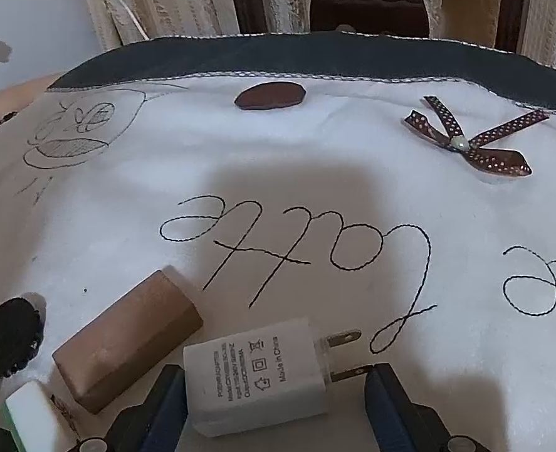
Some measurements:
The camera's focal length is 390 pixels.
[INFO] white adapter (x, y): (255, 380)
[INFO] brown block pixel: (128, 339)
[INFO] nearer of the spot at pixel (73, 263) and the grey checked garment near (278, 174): Not in this picture.
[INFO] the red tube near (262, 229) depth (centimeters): Not found.
